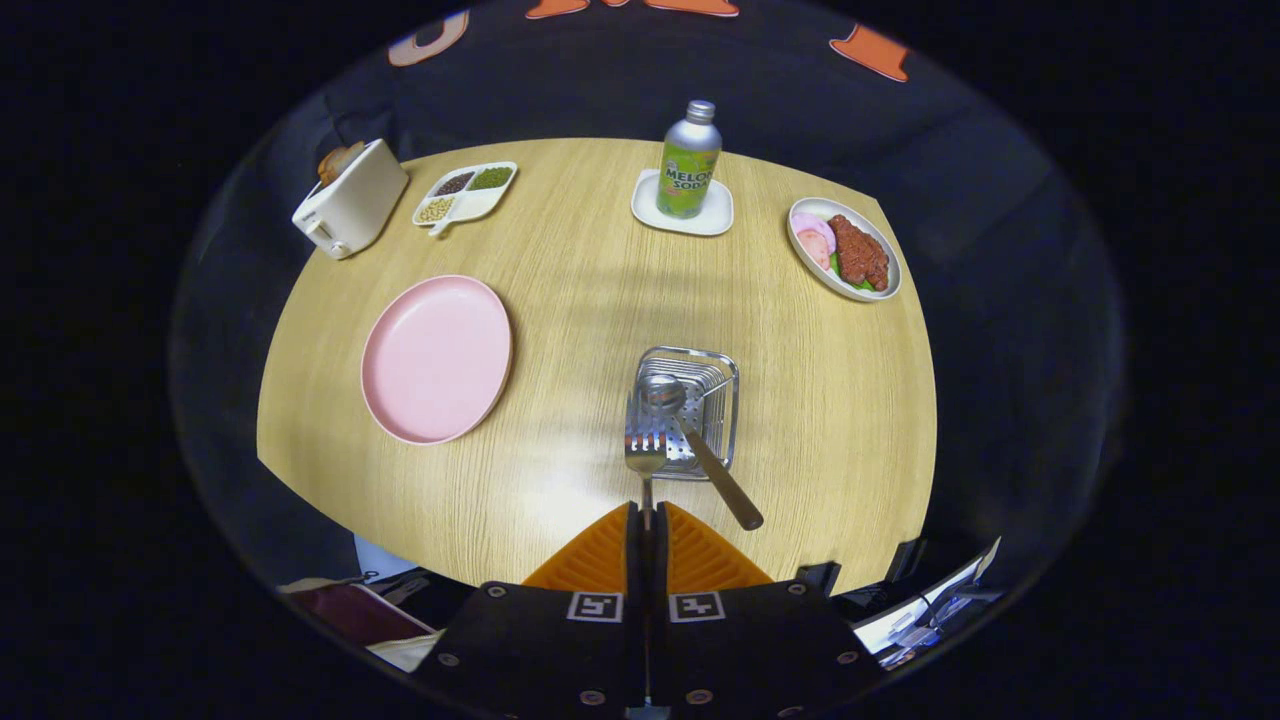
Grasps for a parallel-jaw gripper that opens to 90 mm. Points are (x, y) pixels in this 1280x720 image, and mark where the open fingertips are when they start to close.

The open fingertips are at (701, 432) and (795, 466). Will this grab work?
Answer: No

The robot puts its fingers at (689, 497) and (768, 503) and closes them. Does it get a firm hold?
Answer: Yes

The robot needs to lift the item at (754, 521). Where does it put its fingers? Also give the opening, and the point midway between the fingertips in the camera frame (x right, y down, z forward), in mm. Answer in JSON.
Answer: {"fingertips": [[678, 504], [773, 473]], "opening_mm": 59, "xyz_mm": [44, 74, 168]}

